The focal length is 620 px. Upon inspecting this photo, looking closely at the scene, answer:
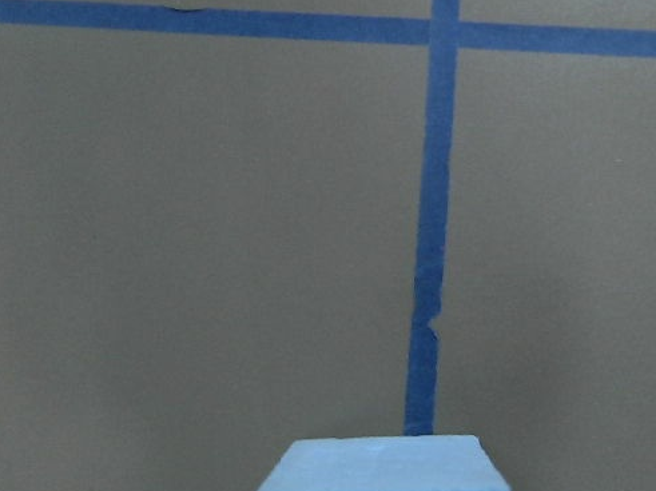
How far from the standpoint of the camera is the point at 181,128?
22.0cm

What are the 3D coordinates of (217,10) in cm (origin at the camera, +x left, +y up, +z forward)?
(4.0, 8.4, 22.3)

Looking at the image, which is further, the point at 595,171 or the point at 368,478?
the point at 595,171

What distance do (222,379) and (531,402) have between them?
10.3 centimetres

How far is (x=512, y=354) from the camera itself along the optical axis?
20.4 cm

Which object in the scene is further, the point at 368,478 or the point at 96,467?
the point at 96,467

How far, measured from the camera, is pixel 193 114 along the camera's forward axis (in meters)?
0.22

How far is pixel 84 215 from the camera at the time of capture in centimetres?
21.9

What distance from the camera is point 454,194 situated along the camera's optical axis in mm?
211

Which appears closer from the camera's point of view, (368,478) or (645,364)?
(368,478)

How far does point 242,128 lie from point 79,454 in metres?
0.12

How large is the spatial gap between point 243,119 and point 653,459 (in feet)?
0.59

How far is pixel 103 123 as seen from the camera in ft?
0.73

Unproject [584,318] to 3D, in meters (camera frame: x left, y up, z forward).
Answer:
(-0.086, -0.024, 0.203)

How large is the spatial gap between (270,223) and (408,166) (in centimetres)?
5.1

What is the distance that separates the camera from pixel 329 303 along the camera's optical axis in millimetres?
210

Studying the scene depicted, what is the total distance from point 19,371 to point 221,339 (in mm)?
69

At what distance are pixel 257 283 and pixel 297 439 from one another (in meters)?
0.05

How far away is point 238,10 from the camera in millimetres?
223

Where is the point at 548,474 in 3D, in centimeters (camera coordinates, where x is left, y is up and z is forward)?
(-7.2, -7.5, 19.9)

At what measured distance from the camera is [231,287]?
0.21 metres
